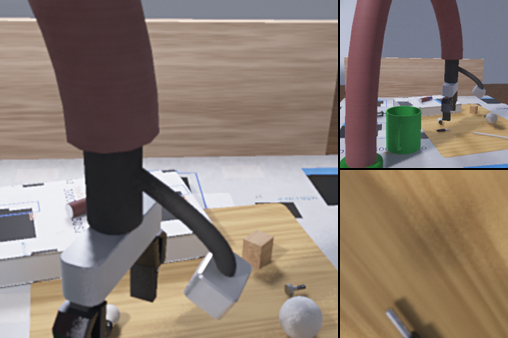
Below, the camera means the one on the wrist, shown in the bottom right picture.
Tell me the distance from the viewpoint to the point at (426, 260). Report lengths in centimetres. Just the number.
13.5

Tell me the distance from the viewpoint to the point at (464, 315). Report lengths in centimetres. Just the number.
14.4

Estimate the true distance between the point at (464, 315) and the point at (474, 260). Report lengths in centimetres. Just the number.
2.7

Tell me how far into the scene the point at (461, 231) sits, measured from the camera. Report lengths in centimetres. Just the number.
13.0

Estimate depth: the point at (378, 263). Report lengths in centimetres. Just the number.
13.6

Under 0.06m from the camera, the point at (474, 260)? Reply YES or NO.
NO

